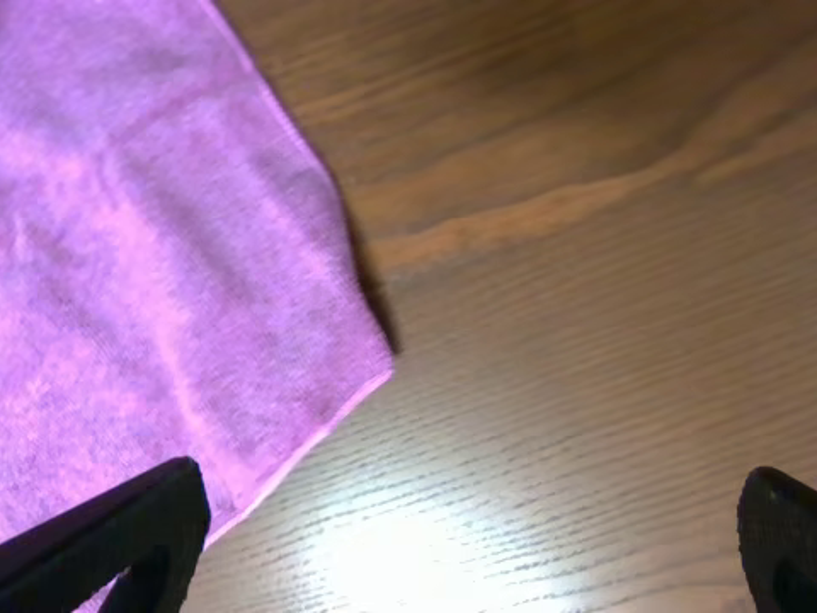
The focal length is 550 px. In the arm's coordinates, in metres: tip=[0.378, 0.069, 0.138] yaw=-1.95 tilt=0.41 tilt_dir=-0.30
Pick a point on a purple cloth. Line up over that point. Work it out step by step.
Purple cloth: pixel (154, 329)
Going straight down, the gripper lands at: (480, 377)
Gap right in the picture ≈ -0.146 m
Gap up in the picture ≈ 0.019 m
Picture right, in the arm's axes = (cos(yaw), sin(yaw)) = (cos(-1.95), sin(-1.95)) = (-0.370, -0.929)
Picture up, in the arm's axes = (-sin(yaw), cos(yaw)) = (0.929, -0.370)
Move = gap right × picture right + gap up × picture up = -0.146 × (-0.370, -0.929) + 0.019 × (0.929, -0.370) = (0.072, 0.129) m
Target = tip + move = (0.378, 0.069) + (0.072, 0.129) = (0.450, 0.198) m
Distance to move = √(0.072² + 0.129²) = 0.148 m
Lined up already (within 0.02 m)? 0.148 ≥ 0.02, so no
